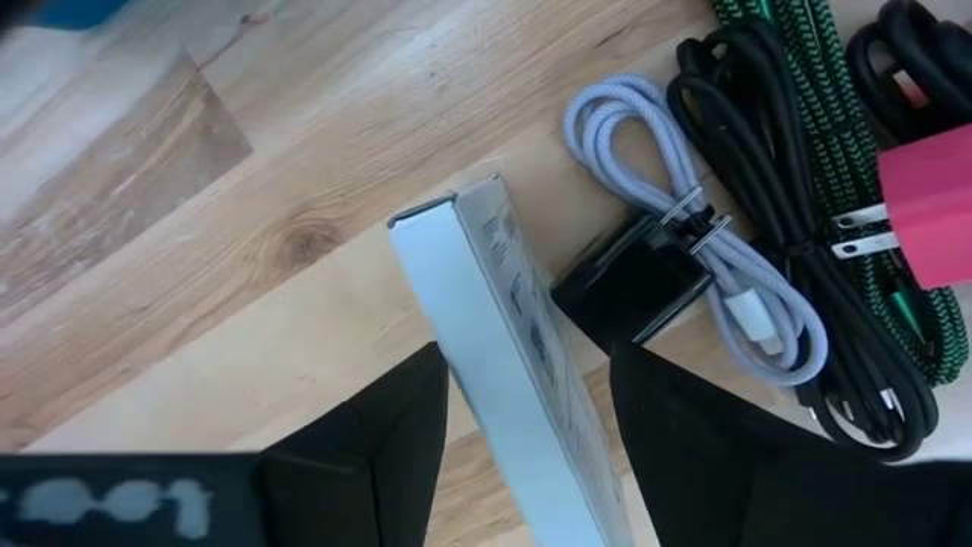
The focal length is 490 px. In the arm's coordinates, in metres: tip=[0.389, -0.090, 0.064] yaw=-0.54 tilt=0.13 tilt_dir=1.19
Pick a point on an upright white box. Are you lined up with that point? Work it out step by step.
Upright white box: at (501, 365)
Spot straight below the gripper: (534, 364)
Gap right in the picture ≈ -0.008 m
Gap up in the picture ≈ 0.006 m
Picture right, in the arm's axes = (cos(yaw), sin(yaw)) = (cos(-0.54), sin(-0.54)) = (0.858, -0.514)
Picture up, in the arm's axes = (-sin(yaw), cos(yaw)) = (0.514, 0.858)
Move = gap right · picture right + gap up · picture up = -0.008 · (0.858, -0.514) + 0.006 · (0.514, 0.858) = (-0.004, 0.009) m
Target = tip + move = (0.389, -0.090) + (-0.004, 0.009) = (0.385, -0.081) m
Length of the move = √((-0.004)² + 0.009²) = 0.010 m
Lined up (within 0.02 m)? 0.010 < 0.02, so yes
